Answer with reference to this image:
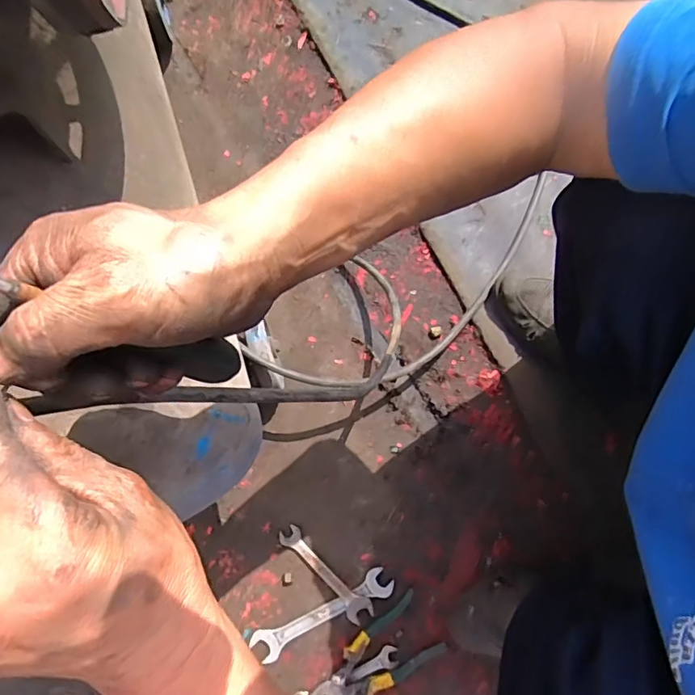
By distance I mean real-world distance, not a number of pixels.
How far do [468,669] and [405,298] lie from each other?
19.54 inches

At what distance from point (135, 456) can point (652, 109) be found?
0.356 meters

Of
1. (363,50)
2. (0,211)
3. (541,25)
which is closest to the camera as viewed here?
(541,25)

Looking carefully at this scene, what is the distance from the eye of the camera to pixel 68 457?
0.198 m

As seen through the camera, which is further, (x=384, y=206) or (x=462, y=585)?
(x=462, y=585)

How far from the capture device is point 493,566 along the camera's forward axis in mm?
664

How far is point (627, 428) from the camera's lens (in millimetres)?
688

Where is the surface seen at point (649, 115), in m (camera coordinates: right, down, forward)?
(0.148, -0.114, 0.251)

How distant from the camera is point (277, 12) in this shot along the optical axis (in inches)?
35.50

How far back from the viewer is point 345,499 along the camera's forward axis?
0.696 metres

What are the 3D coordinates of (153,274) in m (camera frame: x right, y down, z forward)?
(-0.071, -0.027, 0.186)

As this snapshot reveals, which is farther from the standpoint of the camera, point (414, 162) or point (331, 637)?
point (331, 637)

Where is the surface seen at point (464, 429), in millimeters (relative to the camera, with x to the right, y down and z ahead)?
(163, 114, 712)

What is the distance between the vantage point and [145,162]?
0.437 m

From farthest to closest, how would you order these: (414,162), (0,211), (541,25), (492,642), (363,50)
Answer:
(363,50) > (492,642) > (0,211) > (541,25) > (414,162)

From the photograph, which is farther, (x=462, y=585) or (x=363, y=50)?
(x=363, y=50)

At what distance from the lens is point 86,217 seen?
18.8 cm

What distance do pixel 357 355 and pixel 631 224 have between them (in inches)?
18.41

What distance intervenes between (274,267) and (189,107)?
0.777 metres

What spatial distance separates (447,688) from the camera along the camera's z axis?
63.7 centimetres

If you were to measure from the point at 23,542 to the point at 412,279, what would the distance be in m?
0.655

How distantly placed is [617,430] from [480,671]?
1.173 feet

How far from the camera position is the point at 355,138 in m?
0.247
